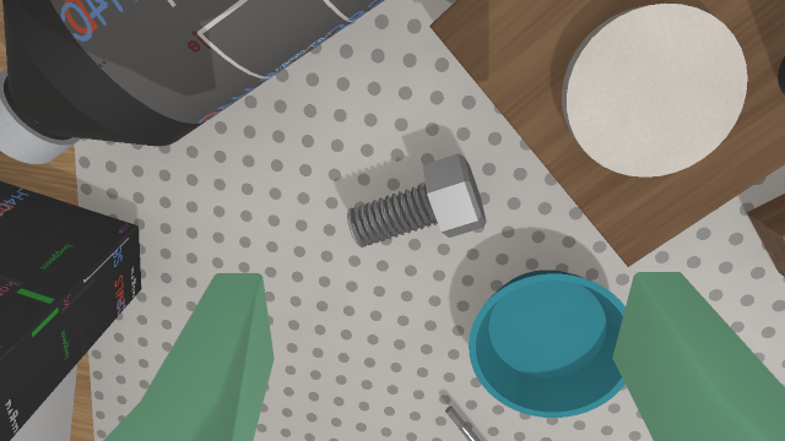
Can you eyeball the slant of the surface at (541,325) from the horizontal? 0 deg.
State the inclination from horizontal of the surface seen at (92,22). 3 deg.
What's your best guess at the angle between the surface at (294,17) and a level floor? 53 deg.
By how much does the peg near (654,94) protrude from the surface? 0.3 inches.
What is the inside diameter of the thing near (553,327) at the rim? 2.2 inches.
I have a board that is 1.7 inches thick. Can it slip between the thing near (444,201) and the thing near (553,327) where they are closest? Nope.
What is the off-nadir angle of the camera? 20 deg.
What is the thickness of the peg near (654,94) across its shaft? 1.8 inches.
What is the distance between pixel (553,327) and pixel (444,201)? 2.9 inches.
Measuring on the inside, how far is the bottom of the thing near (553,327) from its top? 0.6 inches.
